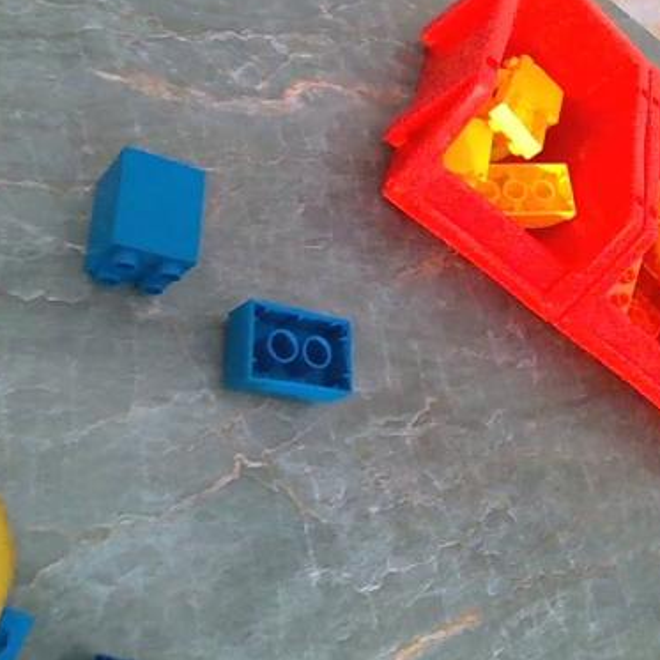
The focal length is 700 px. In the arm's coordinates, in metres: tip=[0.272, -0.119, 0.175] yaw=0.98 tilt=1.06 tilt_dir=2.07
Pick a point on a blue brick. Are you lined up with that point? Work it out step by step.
Blue brick: at (15, 625)
Going straight down, the gripper lands at: (20, 563)
Offset right in the picture ≈ -0.008 m
Offset up in the picture ≈ -0.015 m
Picture right, in the arm's axes = (cos(yaw), sin(yaw)) = (cos(0.98), sin(0.98)) = (0.557, 0.830)
Picture up, in the arm's axes = (-sin(yaw), cos(yaw)) = (-0.830, 0.557)
Move = offset right * picture right + offset up * picture up = -0.008 * (0.557, 0.830) + (-0.015) * (-0.830, 0.557) = (0.008, -0.015) m
Target = tip + move = (0.272, -0.119) + (0.008, -0.015) = (0.280, -0.134) m
Distance to move = sqrt(0.008^2 + (-0.015)^2) = 0.017 m
Lined up (within 0.02 m)? 0.017 < 0.02, so yes
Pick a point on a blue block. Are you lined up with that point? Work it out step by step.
Blue block: at (144, 239)
Going straight down, the gripper lands at: (20, 563)
Offset right in the picture ≈ 0.014 m
Offset up in the picture ≈ 0.102 m
Picture right, in the arm's axes = (cos(yaw), sin(yaw)) = (cos(0.98), sin(0.98)) = (0.557, 0.830)
Picture up, in the arm's axes = (-sin(yaw), cos(yaw)) = (-0.830, 0.557)
Move = offset right * picture right + offset up * picture up = 0.014 * (0.557, 0.830) + 0.102 * (-0.830, 0.557) = (-0.077, 0.068) m
Target = tip + move = (0.272, -0.119) + (-0.077, 0.068) = (0.195, -0.051) m
Distance to move = sqrt((-0.077)^2 + 0.068^2) = 0.103 m
Lined up (within 0.02 m)? 0.103 >= 0.02, so no
